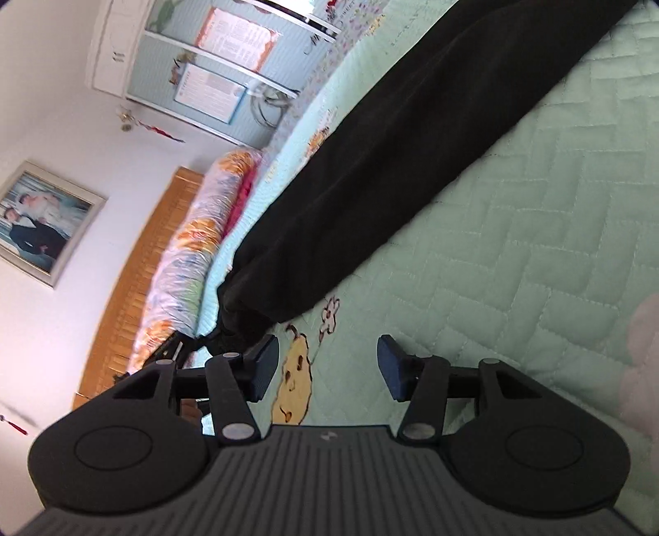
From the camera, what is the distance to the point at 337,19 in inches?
67.91

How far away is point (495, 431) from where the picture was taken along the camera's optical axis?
51 millimetres

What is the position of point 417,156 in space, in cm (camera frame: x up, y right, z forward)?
(7.6, 5.7, 19.0)

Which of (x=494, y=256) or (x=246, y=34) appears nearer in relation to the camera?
(x=494, y=256)

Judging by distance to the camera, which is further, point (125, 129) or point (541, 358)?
point (125, 129)

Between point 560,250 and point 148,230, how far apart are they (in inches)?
76.74

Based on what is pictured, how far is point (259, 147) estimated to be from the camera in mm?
2688

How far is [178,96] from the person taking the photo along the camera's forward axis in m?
2.216

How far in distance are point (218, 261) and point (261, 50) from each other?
185.2 cm

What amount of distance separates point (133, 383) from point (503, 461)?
0.091 metres

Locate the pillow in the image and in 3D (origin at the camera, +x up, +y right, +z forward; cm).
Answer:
(192,252), at (7.7, -60.0, 123.4)

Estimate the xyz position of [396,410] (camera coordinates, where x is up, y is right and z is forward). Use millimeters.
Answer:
(-69, 32, 139)

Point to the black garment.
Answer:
(394, 151)

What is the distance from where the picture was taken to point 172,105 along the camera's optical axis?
2.283 meters

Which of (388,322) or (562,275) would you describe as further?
(388,322)

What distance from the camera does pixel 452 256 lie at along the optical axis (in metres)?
0.148

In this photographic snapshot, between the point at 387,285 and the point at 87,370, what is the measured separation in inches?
61.34

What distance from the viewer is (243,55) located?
1.977 metres

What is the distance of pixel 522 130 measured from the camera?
0.404ft
